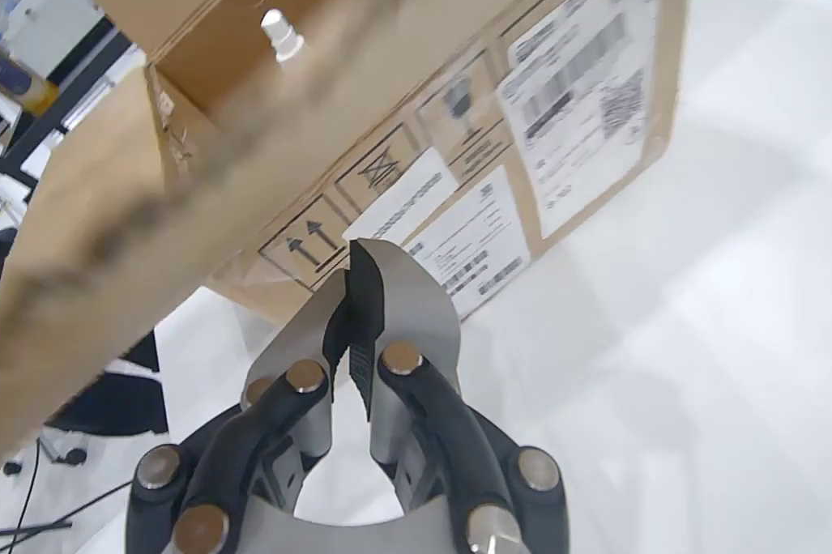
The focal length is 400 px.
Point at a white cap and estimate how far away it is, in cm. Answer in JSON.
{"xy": [284, 40], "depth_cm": 26.7}
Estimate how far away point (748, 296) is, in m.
0.188
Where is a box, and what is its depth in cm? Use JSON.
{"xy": [515, 90], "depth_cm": 14.9}
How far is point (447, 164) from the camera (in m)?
0.160
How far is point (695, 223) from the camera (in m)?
0.215
